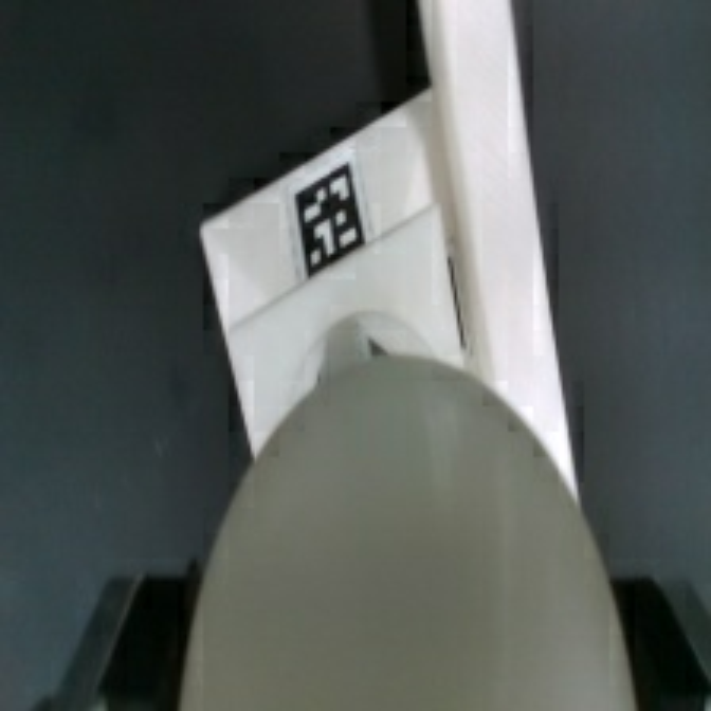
Operator: Find the depth of the spot at (595, 395). [inches] Leave out the unit.
Robot: 7.7
Operator: The spot at (39, 436) is how far from the spot at (17, 293) in inches? Leave out the unit.
Robot: 1.2
Operator: So how far away from us is the spot at (39, 436) in this picture in inches? Leave out the unit.
Robot: 7.5
Operator: If I'm looking through this camera, how far away is the spot at (17, 293) in inches? Leave out the unit.
Robot: 7.2
Operator: Where along the depth axis is the spot at (261, 201), counting from the camera in inches? Leave out the unit.
Robot: 6.9
